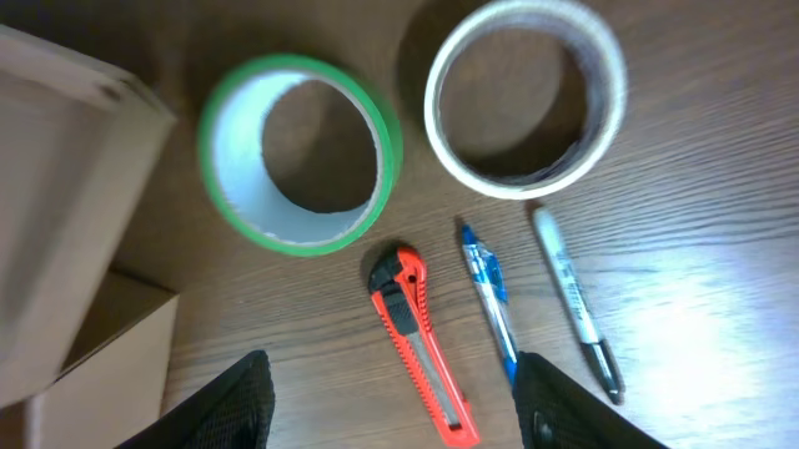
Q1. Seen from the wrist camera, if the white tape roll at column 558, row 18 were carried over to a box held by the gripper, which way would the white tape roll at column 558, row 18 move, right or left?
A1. left

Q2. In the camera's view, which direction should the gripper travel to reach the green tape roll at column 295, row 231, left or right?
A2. left

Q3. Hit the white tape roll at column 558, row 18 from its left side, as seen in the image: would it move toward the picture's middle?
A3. no

